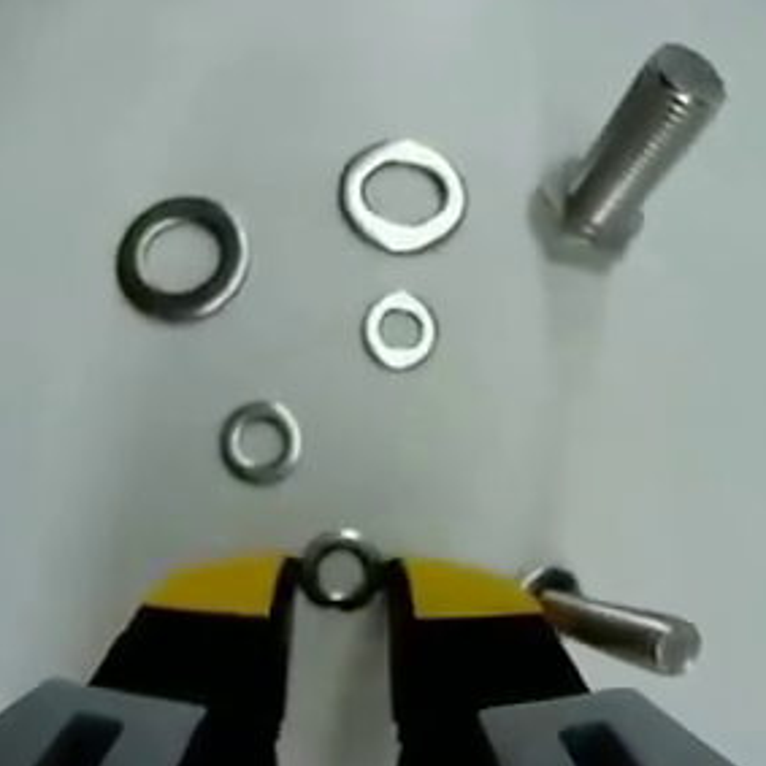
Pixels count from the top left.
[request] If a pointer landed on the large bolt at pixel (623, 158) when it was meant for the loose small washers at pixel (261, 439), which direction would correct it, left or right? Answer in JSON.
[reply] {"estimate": "left"}
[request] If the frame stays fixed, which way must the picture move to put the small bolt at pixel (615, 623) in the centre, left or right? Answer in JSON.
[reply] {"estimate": "left"}
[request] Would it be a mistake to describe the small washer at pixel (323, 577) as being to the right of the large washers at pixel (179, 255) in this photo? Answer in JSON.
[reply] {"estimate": "no"}
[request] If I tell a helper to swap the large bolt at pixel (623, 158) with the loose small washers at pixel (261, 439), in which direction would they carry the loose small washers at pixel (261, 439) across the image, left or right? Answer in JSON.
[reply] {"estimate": "right"}
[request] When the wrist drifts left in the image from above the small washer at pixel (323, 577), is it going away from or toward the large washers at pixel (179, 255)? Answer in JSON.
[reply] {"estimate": "toward"}
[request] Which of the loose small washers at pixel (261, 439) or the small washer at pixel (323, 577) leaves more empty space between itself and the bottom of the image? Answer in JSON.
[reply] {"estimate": "the loose small washers"}
